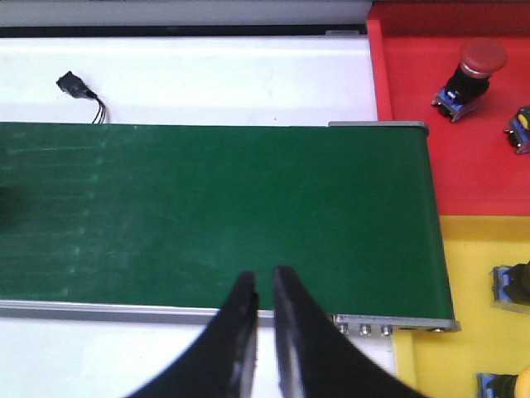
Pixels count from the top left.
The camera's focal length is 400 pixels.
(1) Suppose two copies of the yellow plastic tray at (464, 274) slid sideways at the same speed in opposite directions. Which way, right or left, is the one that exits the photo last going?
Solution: Left.
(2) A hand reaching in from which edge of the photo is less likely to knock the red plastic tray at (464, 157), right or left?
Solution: Left.
